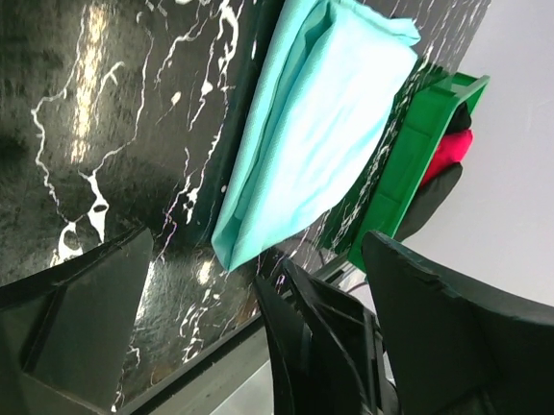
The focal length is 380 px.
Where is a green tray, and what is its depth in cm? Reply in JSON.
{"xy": [434, 107], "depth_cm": 52.9}
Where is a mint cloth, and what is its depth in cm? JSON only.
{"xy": [339, 61], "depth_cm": 25.3}
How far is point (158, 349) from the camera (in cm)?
30.1
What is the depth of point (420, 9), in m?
0.401
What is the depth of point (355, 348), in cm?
27.8
